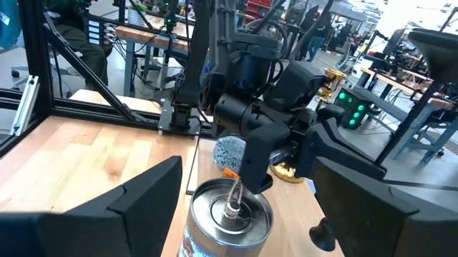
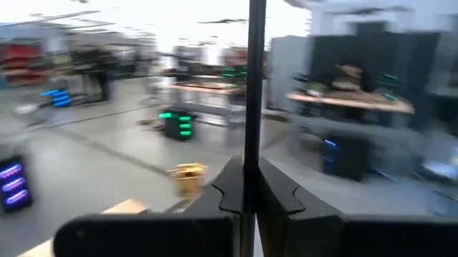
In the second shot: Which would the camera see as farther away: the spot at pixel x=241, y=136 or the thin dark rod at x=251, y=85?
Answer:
the spot at pixel x=241, y=136
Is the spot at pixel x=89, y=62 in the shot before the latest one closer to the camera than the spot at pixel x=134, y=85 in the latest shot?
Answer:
yep
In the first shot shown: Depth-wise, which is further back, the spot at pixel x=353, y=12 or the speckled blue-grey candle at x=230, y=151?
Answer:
the spot at pixel x=353, y=12
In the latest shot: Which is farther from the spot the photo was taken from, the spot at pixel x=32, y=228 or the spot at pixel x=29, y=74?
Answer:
the spot at pixel x=29, y=74
